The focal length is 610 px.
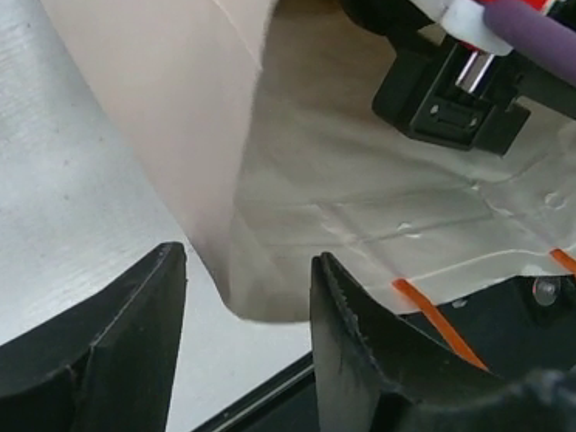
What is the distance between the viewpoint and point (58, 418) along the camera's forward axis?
63mm

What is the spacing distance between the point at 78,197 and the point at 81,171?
0.016m

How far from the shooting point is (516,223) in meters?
0.240

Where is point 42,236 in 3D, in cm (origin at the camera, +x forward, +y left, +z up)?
(35.0, 14.3, -1.2)

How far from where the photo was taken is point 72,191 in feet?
1.162

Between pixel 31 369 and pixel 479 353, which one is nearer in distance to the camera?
pixel 31 369

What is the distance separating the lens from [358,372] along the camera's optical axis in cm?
7.7

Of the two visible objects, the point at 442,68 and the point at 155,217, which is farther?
the point at 155,217

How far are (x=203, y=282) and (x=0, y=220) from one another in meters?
0.128

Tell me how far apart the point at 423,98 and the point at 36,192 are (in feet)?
0.821

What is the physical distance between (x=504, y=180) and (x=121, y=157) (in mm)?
220

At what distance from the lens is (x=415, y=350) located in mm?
86

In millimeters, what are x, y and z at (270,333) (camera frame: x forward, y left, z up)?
(419, 12, -80)

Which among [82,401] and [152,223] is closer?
[82,401]

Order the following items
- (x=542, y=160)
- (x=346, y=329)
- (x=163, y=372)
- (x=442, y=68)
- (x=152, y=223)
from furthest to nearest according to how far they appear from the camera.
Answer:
(x=152, y=223)
(x=542, y=160)
(x=442, y=68)
(x=163, y=372)
(x=346, y=329)

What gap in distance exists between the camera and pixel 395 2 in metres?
0.269

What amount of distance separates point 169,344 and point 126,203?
25.1cm

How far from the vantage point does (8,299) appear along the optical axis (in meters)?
0.347

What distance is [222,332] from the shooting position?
40.4 centimetres

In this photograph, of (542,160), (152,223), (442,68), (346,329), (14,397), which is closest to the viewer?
(14,397)

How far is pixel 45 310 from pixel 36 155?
9.1 centimetres

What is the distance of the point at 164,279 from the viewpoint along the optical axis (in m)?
0.121

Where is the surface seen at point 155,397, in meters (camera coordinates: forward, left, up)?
(0.115, 0.025, -0.034)
